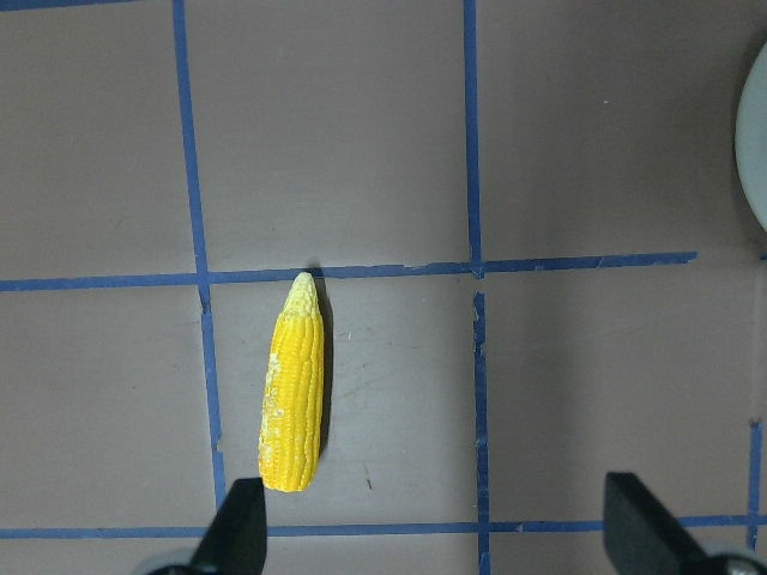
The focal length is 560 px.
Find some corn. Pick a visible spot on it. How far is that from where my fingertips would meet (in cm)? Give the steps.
Where the fingertips would meet: pixel (429, 488), depth ≈ 16.0 cm
Corn: pixel (291, 413), depth ≈ 45.2 cm
Ahead = object depth − fingertip depth = 45.2 − 16.0 = 29.2 cm
Right of the fingertips ≈ -9.0 cm
Down from the fingertips ≈ 4.3 cm
Distance = √(ahead² + right² + down²) = √(29.2² + (-9.0)² + 4.3²) = 30.9 cm
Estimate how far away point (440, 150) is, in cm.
46.3
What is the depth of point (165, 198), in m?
0.48
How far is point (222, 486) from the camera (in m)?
0.51
